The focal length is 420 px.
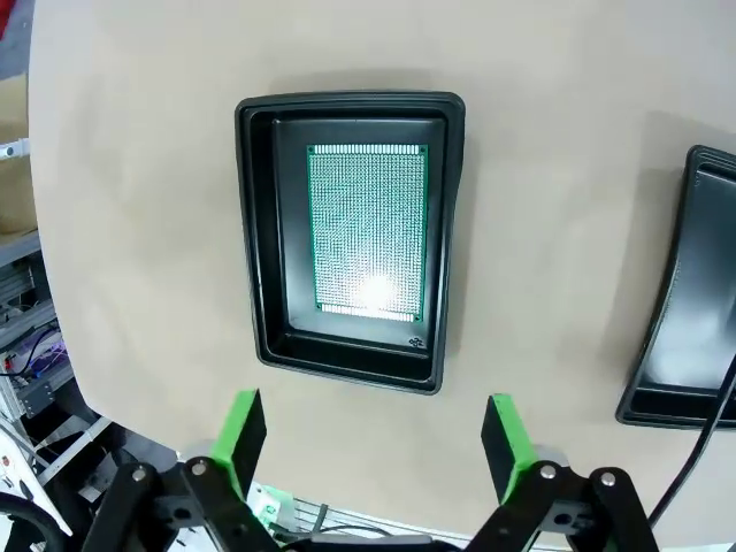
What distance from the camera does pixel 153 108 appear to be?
0.919ft

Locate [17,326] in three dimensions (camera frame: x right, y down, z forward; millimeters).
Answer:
(-1216, 138, 1049)

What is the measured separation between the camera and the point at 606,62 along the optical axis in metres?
0.190

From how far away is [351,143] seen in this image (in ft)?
0.822

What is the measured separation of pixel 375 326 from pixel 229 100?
7.70 inches

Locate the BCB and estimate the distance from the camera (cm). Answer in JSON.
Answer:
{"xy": [368, 230], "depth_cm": 27.1}

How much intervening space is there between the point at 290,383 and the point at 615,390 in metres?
0.264

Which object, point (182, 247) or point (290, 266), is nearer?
point (290, 266)

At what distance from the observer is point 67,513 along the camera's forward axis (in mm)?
1354

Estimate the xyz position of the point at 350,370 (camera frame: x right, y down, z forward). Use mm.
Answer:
(-13, 60, 287)

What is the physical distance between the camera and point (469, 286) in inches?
10.56

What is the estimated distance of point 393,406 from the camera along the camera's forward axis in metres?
0.321

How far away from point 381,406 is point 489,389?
0.088 m

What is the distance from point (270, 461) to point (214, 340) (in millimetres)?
144

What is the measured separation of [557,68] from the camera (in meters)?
0.201

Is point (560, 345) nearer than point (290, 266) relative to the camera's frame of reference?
Yes

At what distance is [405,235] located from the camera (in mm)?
265
